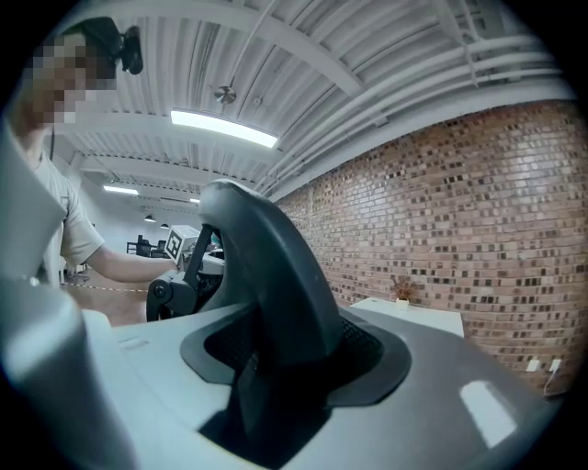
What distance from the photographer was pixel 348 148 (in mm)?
1602

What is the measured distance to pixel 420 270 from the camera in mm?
889

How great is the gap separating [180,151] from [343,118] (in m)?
2.947

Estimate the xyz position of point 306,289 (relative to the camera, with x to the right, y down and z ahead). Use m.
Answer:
(0.005, 0.024, 0.058)

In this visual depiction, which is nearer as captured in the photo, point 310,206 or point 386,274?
point 386,274

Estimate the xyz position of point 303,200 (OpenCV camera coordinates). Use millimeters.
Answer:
(139, -587, 2308)

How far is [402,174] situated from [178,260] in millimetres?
1638

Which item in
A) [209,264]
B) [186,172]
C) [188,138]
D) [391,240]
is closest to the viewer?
[209,264]

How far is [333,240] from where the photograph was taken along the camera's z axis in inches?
66.84

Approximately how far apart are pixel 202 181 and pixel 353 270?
11.746 ft

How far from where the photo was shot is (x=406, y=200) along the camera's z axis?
40.79 inches

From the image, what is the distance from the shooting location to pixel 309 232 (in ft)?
6.904

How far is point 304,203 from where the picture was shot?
2.285 metres

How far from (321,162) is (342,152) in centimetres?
41.4

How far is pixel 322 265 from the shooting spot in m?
1.816

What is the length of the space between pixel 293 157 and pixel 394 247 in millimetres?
2020

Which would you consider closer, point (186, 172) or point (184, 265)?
point (184, 265)

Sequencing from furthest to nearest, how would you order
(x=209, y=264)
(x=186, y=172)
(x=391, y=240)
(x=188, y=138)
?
(x=186, y=172) > (x=188, y=138) > (x=391, y=240) > (x=209, y=264)

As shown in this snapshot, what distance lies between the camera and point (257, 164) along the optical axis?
2724mm

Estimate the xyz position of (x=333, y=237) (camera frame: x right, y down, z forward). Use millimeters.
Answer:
(475, 27, 1720)

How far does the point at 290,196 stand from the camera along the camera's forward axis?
105.50 inches

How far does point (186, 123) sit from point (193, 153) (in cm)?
153.1

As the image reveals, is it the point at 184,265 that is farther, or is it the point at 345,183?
the point at 345,183
